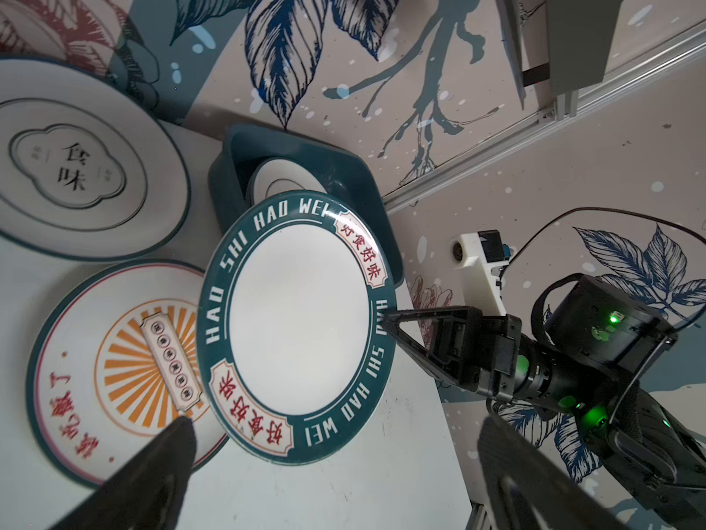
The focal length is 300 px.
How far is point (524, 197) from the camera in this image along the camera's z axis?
669 millimetres

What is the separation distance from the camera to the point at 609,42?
0.214m

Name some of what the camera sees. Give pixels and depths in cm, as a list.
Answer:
- bin [225, 192]: 31.5 cm

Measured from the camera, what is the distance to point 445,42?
15.84 inches

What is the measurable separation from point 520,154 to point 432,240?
0.848 feet

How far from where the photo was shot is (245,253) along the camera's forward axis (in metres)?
0.187

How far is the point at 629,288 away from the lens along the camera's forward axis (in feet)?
1.868

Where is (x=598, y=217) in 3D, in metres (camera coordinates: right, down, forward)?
(0.466, -0.084, 0.595)

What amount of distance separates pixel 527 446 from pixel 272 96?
43.2 centimetres

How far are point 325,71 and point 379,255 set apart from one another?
260mm

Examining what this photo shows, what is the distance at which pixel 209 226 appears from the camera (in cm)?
34.8

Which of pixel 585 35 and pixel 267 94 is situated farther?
pixel 267 94

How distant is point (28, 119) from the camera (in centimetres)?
23.1

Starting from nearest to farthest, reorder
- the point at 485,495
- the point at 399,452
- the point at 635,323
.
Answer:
1. the point at 635,323
2. the point at 399,452
3. the point at 485,495

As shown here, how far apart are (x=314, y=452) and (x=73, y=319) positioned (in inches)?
8.04

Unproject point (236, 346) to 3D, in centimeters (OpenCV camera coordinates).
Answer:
(-7.2, 4.7, 18.1)

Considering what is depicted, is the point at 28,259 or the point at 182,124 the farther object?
the point at 182,124

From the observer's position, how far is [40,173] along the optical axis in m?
0.228
